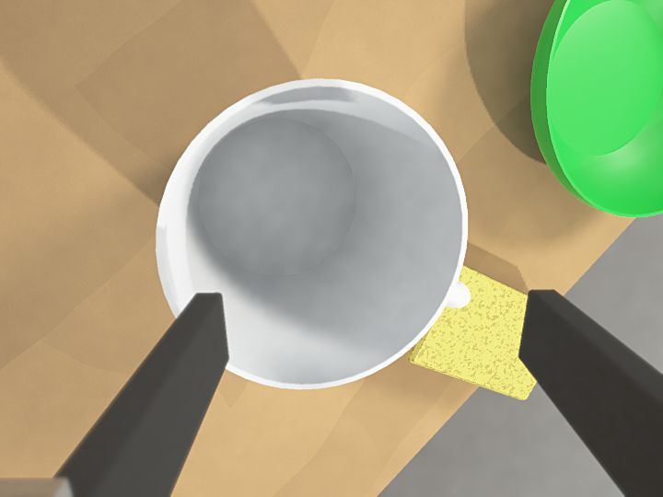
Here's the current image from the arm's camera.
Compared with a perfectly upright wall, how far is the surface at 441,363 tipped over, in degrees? 90
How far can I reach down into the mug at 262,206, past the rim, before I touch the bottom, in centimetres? 9.8
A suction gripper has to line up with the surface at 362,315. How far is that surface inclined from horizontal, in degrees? 89
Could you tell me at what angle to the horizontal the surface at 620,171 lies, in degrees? 33
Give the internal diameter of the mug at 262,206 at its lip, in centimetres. 9.2
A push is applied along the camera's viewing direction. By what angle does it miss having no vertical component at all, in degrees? 68
